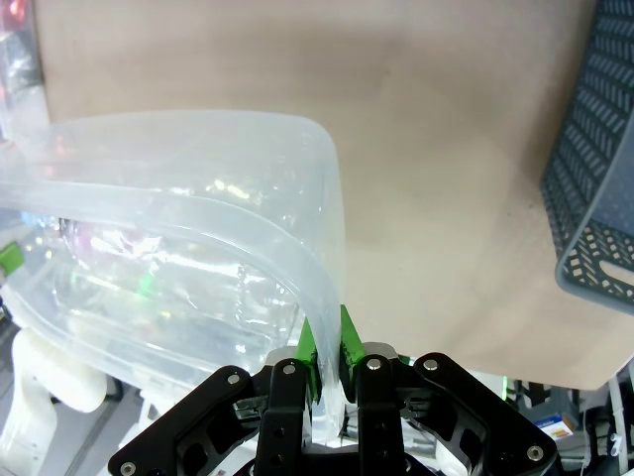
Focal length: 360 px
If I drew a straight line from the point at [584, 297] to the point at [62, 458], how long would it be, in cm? Around 327.3 cm.
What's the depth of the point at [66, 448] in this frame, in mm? Around 1988 mm.
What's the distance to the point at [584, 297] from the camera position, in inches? The camera is 8.8 in from the point at [584, 297].
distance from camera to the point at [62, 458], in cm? Around 194.6 cm.
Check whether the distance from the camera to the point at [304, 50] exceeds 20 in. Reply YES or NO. NO.
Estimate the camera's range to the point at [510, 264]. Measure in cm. The point at [510, 264] sits about 36.5 cm away.
